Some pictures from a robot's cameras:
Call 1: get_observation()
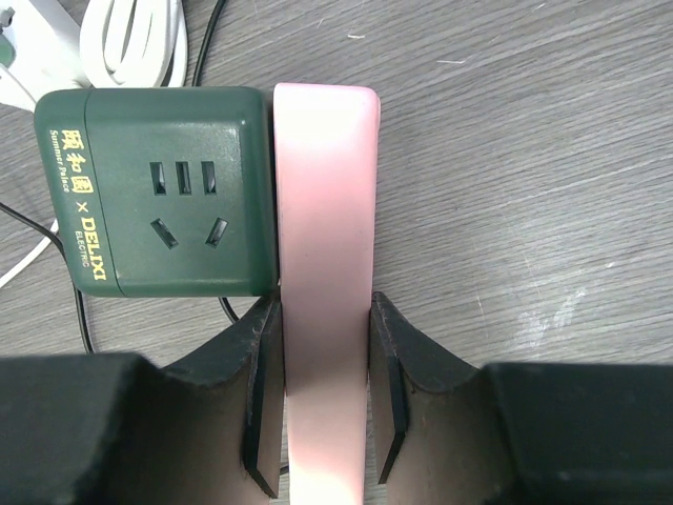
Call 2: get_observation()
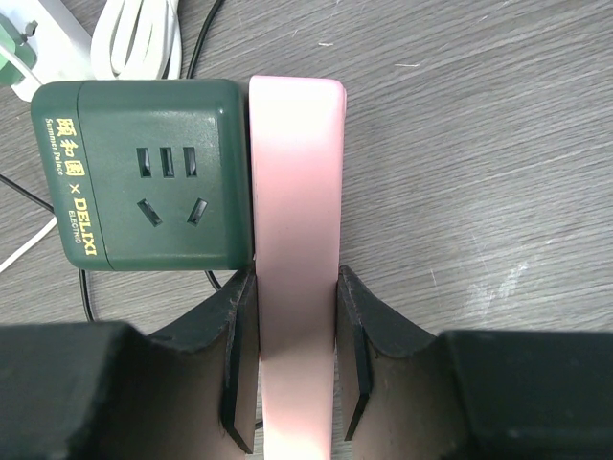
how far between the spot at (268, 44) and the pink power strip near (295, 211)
The pink power strip near (295, 211) lies at a distance from the spot at (268, 44) of about 5.8 in.
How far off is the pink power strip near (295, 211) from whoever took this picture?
The estimated depth of the pink power strip near (295, 211) from the camera is 4.5 in.
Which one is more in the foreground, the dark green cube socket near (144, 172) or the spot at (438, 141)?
From the camera's viewpoint, the closer of the dark green cube socket near (144, 172) and the spot at (438, 141) is the dark green cube socket near (144, 172).
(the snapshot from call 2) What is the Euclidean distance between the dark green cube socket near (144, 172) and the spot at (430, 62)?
Between the dark green cube socket near (144, 172) and the spot at (430, 62), the distance is 6.5 in.
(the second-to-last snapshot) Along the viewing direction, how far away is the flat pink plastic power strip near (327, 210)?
The flat pink plastic power strip near (327, 210) appears at a camera distance of 4.4 in.
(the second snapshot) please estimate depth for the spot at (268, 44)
From the lens, the spot at (268, 44) is about 8.6 in away.
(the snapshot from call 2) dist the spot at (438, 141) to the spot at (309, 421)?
The vector from the spot at (438, 141) to the spot at (309, 421) has a length of 5.9 in.
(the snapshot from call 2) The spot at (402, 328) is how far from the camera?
The spot at (402, 328) lies at roughly 3.3 in from the camera.
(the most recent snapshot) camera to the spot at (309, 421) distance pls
The spot at (309, 421) is at a depth of 5.5 in.
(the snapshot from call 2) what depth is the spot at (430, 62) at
The spot at (430, 62) sits 7.8 in from the camera.
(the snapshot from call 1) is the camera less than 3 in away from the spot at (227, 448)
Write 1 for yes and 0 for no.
1
